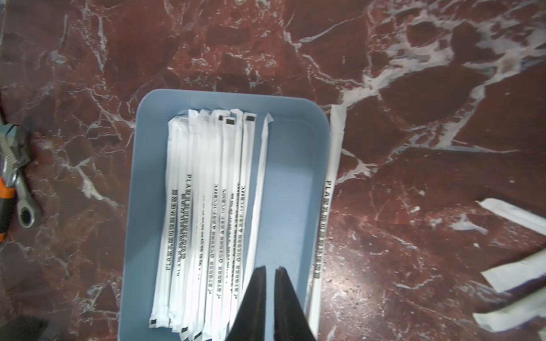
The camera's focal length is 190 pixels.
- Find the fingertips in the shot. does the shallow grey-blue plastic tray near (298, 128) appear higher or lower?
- higher
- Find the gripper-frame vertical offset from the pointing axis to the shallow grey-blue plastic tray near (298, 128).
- 0.035 meters up
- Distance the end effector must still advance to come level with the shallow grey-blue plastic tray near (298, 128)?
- approx. 0.129 meters
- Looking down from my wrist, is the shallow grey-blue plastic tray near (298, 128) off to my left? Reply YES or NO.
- NO
